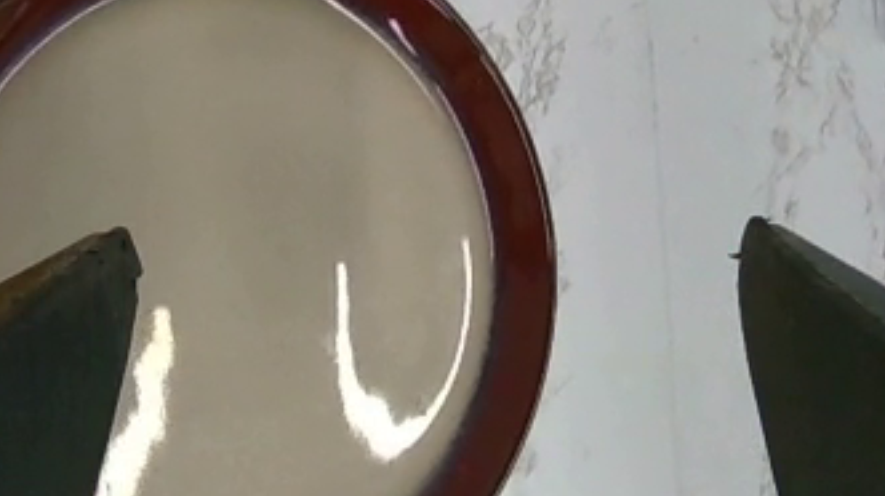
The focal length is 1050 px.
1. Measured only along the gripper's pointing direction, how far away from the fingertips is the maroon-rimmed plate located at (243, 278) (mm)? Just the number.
78
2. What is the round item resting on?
The plate is resting on a whitish surface with brownish, weathered-looking markings.
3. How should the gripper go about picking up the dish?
It should close gently on the rim with one finger on each side of the edge, and keep the plate level while lifting because its glossy surface could be slippery.
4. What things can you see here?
A shiny cream plate with a dark reddish-brown rim, a whitish surface with brown markings, and two dark gripper fingers.
